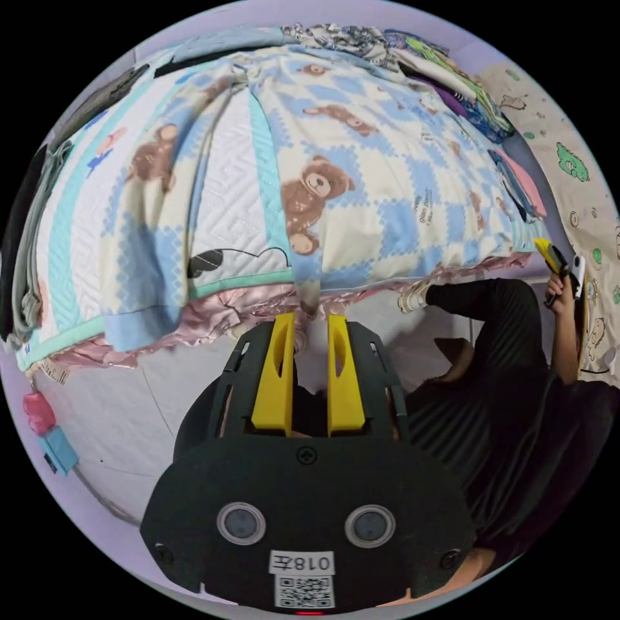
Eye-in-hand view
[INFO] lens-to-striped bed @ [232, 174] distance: 138 millimetres
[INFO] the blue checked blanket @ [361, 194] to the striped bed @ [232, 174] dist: 141 millimetres
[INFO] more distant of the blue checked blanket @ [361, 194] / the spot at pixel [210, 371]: the spot at pixel [210, 371]
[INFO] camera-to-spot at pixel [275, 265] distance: 186 millimetres
